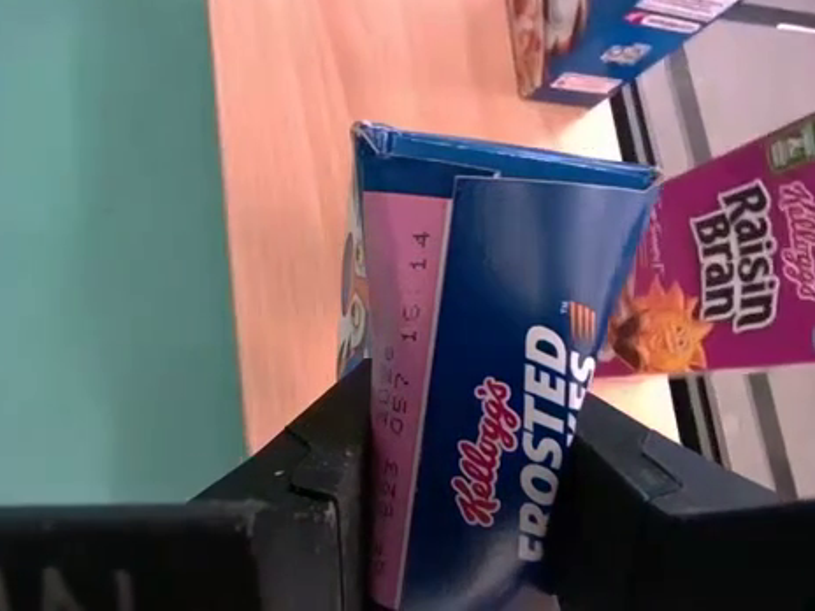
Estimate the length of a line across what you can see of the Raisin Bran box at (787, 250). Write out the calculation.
Physical size ≈ 7.0 cm
Edges: (781, 129), (793, 364)
Size in pixels = √((793 - 781)² + (364 - 129)²) = 235 px
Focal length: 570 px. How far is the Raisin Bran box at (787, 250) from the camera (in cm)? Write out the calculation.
Depth = focal length × physical size / size in pixels = 570 × 7.0 / 235 = 17.0 cm
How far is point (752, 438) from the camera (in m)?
1.456
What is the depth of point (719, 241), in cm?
18.9
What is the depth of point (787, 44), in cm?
182.4
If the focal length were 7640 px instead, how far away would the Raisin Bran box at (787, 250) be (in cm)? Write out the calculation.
Depth = focal length × physical size / size in pixels = 7640 × 7.0 / 235 = 227.6 cm
